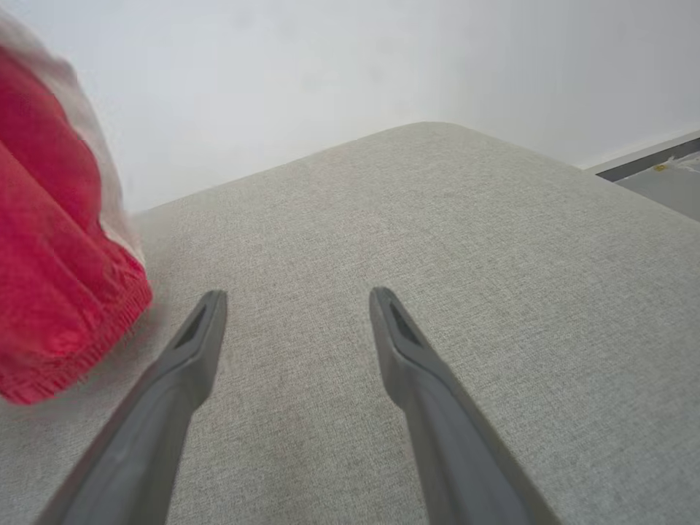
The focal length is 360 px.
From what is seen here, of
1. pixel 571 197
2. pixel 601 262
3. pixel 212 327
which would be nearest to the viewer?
pixel 212 327

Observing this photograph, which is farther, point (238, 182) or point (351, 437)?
point (238, 182)

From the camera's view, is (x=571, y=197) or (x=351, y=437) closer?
(x=351, y=437)

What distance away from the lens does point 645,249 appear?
0.236 metres

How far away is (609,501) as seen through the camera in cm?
13.6

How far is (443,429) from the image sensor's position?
66 mm

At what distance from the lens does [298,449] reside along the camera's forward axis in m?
0.160

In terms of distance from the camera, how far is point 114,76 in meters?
0.495

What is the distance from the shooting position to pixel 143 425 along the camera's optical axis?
2.35 inches

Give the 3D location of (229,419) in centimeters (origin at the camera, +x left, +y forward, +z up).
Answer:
(6.2, 17.3, -8.1)

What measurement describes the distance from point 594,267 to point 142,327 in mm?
292

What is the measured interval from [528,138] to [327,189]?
57.9 centimetres

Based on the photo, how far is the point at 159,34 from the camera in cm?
49.2

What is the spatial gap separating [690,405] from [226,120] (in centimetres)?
61.4

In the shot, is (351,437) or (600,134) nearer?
(351,437)

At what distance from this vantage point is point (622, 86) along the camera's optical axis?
0.770 metres

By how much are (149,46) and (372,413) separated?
583mm

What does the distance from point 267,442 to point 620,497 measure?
5.78 inches

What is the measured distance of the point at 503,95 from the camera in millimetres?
702

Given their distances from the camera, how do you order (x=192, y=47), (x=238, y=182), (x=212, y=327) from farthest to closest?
(x=192, y=47) → (x=238, y=182) → (x=212, y=327)

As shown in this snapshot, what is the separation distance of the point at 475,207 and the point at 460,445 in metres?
0.253

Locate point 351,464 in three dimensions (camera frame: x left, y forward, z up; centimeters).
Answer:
(-0.1, 15.3, -9.0)

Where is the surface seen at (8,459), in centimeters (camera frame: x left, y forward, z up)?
(18.9, 16.4, -10.8)
